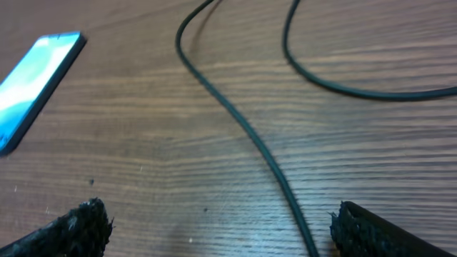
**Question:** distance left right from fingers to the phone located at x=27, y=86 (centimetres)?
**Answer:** That's 21.7 cm to the left.

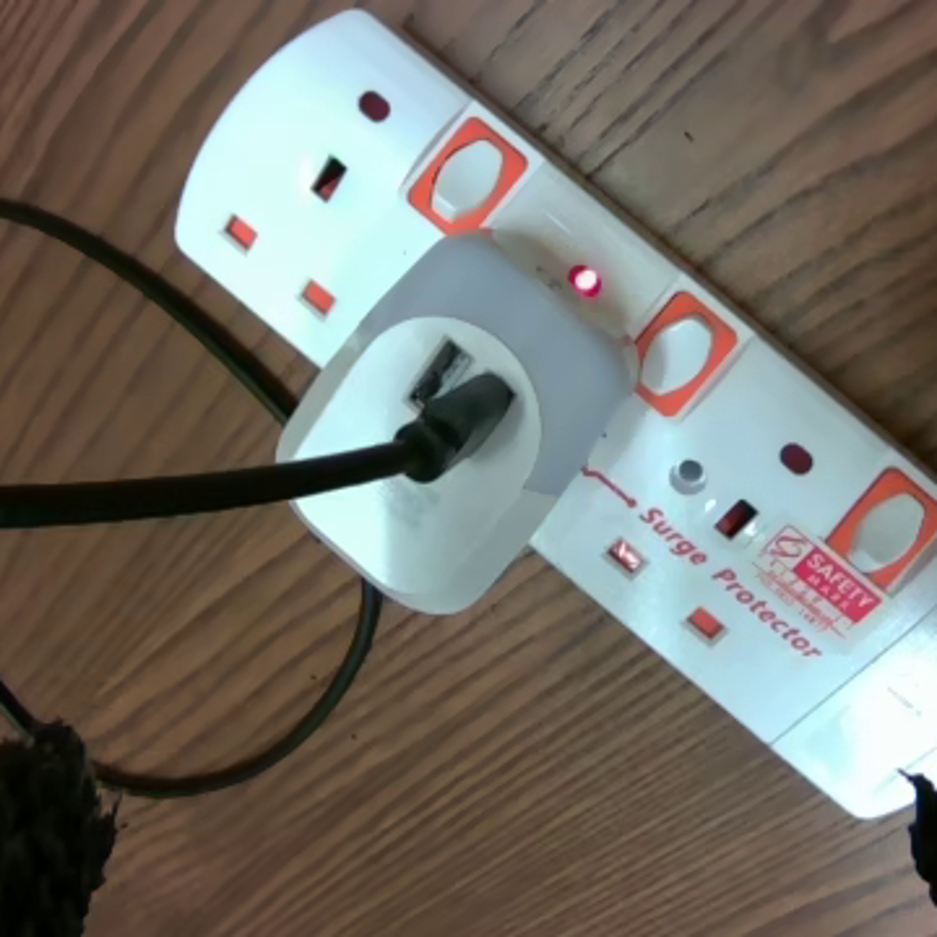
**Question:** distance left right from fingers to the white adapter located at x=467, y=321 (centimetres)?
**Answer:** That's 1.1 cm to the left.

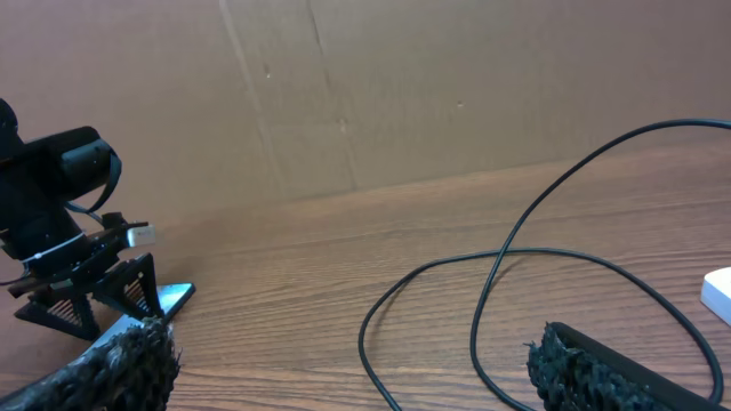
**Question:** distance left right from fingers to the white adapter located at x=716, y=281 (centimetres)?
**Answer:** That's 26.4 cm to the right.

